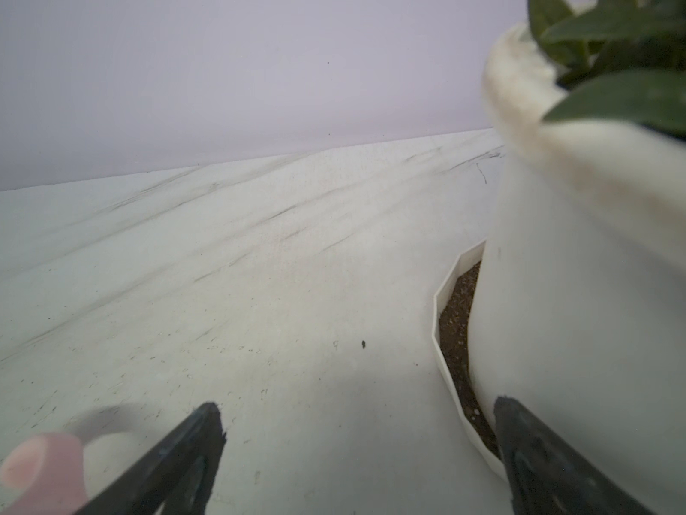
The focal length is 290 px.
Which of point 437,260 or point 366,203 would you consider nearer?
point 437,260

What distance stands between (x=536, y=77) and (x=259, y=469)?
7.01 inches

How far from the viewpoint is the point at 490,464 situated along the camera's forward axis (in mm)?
132

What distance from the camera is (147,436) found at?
0.534 ft

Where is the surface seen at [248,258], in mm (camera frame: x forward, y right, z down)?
(248, -79, 0)

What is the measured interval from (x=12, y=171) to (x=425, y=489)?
593mm

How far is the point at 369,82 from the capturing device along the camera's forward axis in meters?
0.342

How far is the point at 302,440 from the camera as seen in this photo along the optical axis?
151mm

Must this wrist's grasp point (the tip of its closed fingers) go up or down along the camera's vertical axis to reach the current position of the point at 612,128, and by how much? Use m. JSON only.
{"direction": "up", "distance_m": 0.069}

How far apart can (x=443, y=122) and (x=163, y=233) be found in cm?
35.1

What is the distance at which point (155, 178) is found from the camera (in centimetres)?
36.3

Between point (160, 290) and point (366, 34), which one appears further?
point (366, 34)

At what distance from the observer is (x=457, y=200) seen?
0.266 metres

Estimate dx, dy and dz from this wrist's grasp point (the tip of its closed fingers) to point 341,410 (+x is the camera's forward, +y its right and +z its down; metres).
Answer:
(0.062, -0.005, 0.029)

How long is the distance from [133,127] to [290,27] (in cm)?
23.1

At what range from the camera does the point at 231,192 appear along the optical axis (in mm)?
320

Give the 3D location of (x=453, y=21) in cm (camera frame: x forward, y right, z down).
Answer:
(30.5, 12.2, -24.0)

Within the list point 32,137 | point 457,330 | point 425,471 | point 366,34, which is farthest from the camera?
point 32,137

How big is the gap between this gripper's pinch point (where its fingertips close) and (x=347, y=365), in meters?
0.080

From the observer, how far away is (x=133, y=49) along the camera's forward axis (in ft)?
1.046

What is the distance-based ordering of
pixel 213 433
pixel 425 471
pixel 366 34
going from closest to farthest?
1. pixel 213 433
2. pixel 425 471
3. pixel 366 34

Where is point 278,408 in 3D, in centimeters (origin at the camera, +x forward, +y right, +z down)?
(16.4, -3.6, 7.8)

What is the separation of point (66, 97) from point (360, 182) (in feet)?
1.183

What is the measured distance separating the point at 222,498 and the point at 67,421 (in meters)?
0.109

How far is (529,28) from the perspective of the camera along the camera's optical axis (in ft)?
0.253

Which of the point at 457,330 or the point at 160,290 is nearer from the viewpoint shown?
the point at 457,330

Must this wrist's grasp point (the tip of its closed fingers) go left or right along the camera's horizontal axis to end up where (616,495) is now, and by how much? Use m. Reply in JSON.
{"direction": "right", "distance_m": 0.051}
